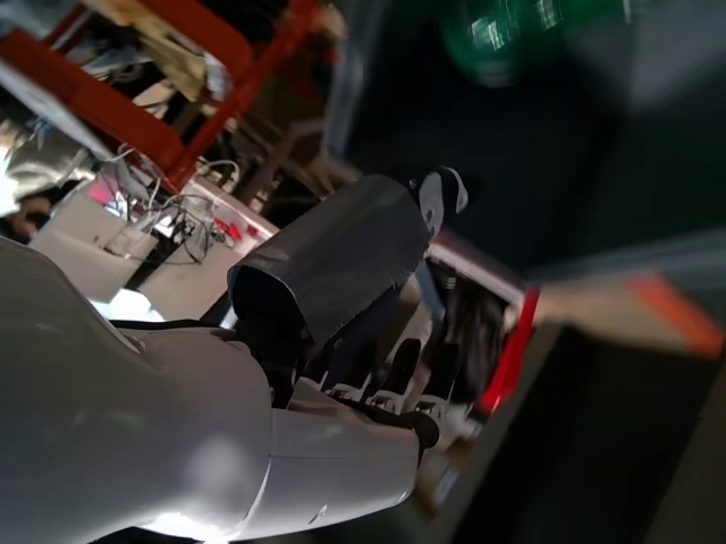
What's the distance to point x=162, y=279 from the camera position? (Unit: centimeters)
About 151.0 cm.

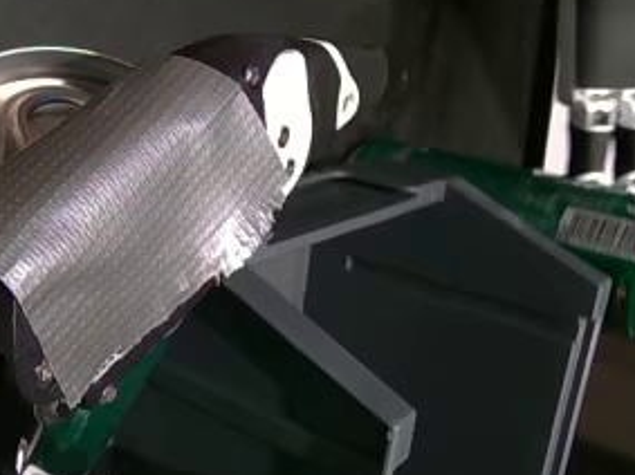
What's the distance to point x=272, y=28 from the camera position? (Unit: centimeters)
About 31.3 cm.

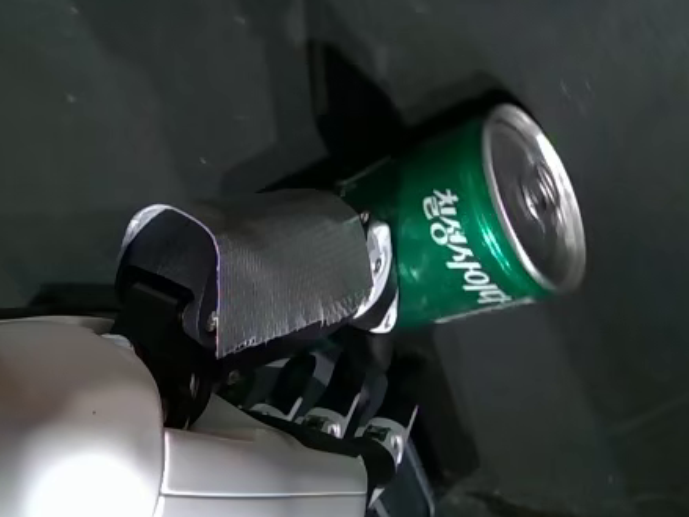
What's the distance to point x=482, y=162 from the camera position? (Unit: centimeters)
About 15.2 cm.

